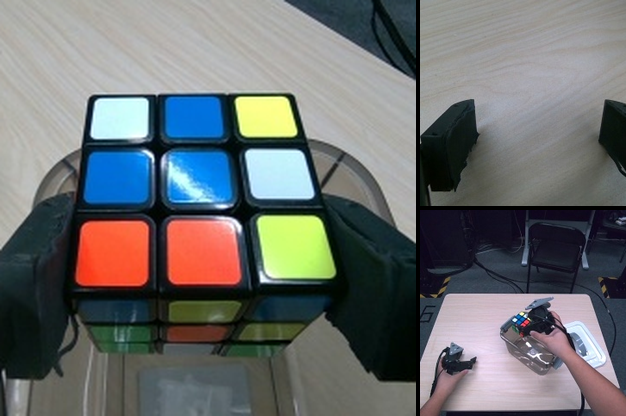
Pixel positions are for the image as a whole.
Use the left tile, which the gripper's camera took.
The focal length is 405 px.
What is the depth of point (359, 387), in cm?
26.5
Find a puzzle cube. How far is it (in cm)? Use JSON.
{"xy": [197, 193], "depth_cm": 9.1}
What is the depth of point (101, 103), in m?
0.11
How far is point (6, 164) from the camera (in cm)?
35.4
